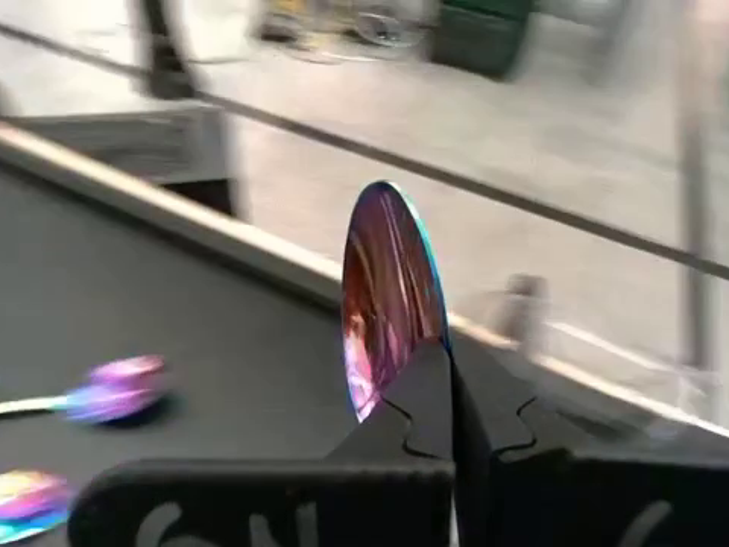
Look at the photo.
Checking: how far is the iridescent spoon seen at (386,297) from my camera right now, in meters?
0.14 m
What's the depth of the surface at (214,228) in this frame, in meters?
0.45 m
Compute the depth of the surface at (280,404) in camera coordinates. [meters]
0.36 m
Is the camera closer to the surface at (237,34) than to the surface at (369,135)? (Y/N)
N
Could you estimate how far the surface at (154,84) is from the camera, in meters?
2.08 m
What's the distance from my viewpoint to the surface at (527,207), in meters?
1.71 m
